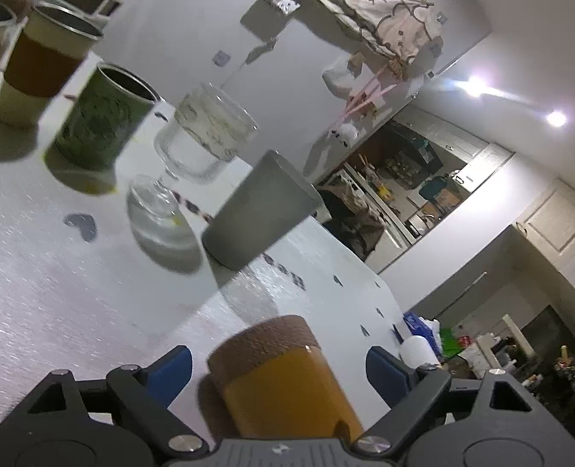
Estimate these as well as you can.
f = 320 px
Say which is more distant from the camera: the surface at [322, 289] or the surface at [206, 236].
the surface at [322, 289]
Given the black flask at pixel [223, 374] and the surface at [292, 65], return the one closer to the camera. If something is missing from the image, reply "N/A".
N/A
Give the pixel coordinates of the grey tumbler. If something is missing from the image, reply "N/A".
[259, 217]
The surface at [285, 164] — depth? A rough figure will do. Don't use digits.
thirty-three centimetres
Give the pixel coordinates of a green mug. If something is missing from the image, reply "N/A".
[105, 115]
